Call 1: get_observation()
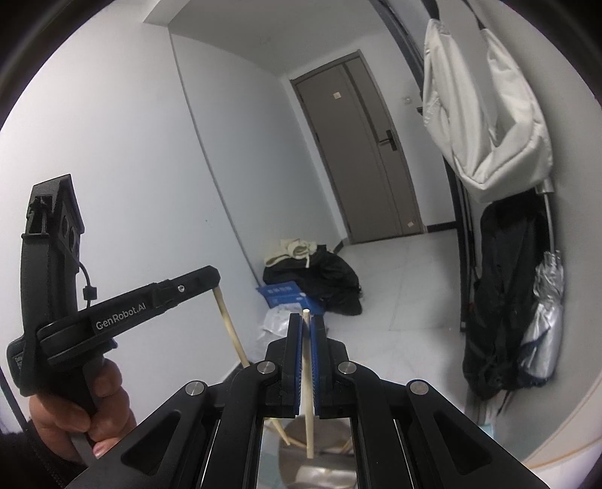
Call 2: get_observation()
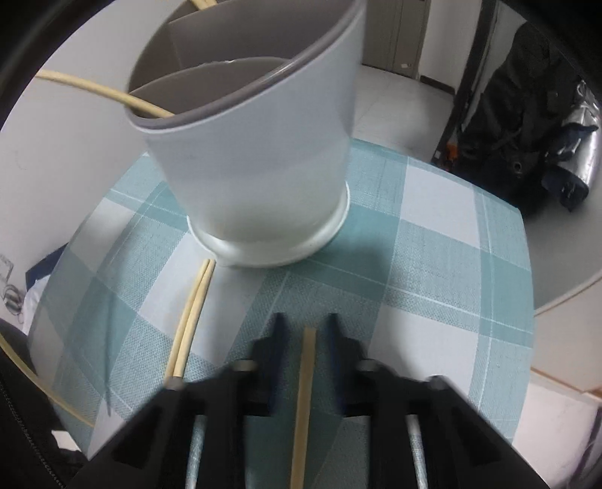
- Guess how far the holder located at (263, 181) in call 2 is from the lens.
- Around 8.0 cm.
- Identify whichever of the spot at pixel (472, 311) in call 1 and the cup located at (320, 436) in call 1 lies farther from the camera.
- The spot at pixel (472, 311) in call 1.
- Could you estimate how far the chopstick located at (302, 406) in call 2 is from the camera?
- Around 10.2 cm.
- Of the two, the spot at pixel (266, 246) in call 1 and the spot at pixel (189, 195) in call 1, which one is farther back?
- The spot at pixel (266, 246) in call 1.
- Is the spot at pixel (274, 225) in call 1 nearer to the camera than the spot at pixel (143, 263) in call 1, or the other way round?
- The spot at pixel (143, 263) in call 1.
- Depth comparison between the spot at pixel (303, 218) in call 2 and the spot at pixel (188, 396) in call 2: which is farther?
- The spot at pixel (303, 218) in call 2.
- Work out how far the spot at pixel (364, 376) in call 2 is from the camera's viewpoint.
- Around 7.4 cm.
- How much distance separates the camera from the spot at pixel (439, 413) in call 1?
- Around 5.5 cm.
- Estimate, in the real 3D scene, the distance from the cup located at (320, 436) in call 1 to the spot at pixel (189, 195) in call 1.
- Around 117.5 cm.
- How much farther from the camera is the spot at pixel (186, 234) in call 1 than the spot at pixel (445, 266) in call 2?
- 88.5 cm.
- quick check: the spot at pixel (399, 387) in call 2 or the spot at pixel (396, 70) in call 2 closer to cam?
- The spot at pixel (399, 387) in call 2.
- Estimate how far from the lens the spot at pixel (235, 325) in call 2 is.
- Around 12.3 cm.
